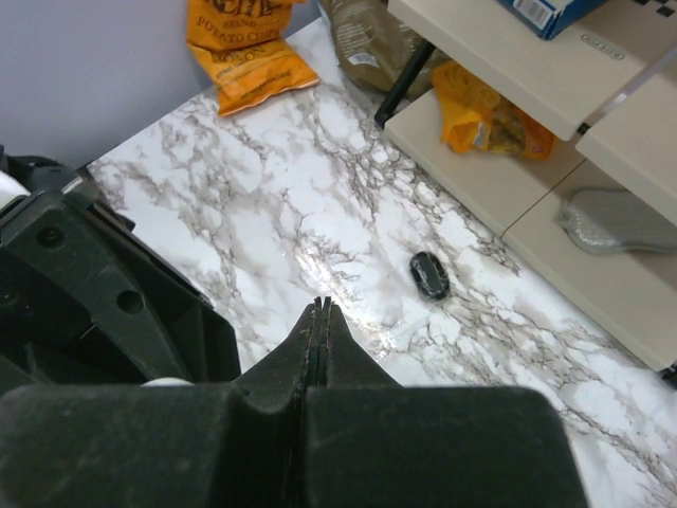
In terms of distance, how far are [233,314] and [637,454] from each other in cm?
49.9

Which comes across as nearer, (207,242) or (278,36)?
(207,242)

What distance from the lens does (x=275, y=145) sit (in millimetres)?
638

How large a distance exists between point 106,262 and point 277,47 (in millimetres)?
621

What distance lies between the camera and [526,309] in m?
0.520

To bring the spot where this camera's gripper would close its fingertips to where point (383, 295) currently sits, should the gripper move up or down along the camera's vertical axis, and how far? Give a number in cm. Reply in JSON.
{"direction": "down", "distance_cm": 3.2}

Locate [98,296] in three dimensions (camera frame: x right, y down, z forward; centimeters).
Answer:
(-8.6, 1.4, 14.5)

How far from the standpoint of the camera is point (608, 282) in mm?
495

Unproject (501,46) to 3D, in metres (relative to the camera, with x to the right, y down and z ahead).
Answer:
(0.148, -0.193, 0.378)

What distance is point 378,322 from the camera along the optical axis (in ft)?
1.736

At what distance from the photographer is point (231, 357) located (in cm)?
19.7

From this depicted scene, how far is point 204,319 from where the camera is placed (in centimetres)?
19.4

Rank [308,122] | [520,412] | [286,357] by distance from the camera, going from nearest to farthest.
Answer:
[520,412] → [286,357] → [308,122]

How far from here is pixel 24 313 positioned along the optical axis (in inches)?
6.01

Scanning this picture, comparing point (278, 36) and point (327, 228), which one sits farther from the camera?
point (278, 36)

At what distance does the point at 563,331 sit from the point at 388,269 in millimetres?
228

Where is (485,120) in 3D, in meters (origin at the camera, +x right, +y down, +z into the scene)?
(0.178, -0.169, 0.512)

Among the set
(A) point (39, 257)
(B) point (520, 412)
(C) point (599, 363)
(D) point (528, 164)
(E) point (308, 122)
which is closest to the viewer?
(B) point (520, 412)

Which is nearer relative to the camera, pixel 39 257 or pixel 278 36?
pixel 39 257

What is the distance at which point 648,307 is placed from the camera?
0.479 metres

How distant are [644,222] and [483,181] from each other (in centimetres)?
19.8

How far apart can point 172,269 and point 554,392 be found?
0.462 metres

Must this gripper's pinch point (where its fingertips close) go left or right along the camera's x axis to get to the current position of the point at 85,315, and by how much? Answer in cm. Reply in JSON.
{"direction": "left", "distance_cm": 9.8}

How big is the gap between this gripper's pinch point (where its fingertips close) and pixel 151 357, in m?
0.065

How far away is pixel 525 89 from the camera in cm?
35.9

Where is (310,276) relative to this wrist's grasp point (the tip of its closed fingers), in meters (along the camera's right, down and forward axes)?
(-0.035, 0.008, 0.409)

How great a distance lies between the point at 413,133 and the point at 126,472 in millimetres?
606
